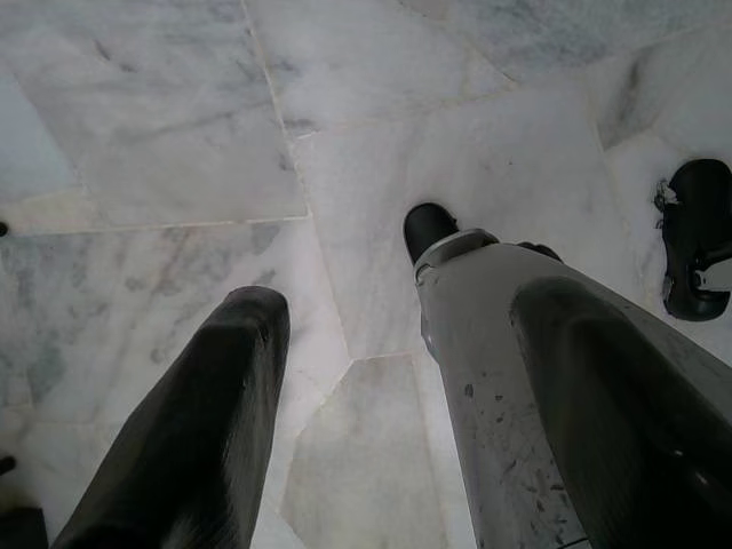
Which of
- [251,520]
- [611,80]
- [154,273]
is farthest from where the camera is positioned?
[154,273]

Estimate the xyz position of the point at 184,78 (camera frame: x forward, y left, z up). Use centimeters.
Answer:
(60.6, 24.4, 25.5)

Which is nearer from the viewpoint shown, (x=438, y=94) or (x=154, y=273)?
(x=438, y=94)

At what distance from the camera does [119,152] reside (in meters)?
0.638

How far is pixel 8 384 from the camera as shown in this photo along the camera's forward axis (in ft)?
2.473

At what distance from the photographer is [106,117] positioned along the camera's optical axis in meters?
0.630

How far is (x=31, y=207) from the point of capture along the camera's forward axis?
2.215ft

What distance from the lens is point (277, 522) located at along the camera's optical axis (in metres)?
0.740

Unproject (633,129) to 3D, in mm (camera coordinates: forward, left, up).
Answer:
(560, -317, 173)

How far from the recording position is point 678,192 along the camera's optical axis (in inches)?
22.18

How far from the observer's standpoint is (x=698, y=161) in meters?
0.555

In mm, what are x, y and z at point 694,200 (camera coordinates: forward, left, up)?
(556, -389, 87)

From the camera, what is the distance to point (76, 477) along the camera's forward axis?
789 millimetres

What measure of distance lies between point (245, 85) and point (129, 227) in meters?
0.262

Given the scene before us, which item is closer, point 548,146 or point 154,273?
point 548,146

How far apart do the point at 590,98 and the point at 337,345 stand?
0.454m

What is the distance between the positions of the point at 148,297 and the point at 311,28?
440 millimetres

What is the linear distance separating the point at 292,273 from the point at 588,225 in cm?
39.4

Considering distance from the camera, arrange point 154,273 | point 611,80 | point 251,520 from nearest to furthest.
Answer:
point 251,520, point 611,80, point 154,273

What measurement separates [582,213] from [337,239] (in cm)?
31.6

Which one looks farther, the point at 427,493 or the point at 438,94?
the point at 427,493

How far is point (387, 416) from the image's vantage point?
2.202ft

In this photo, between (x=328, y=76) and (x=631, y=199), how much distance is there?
1.339ft
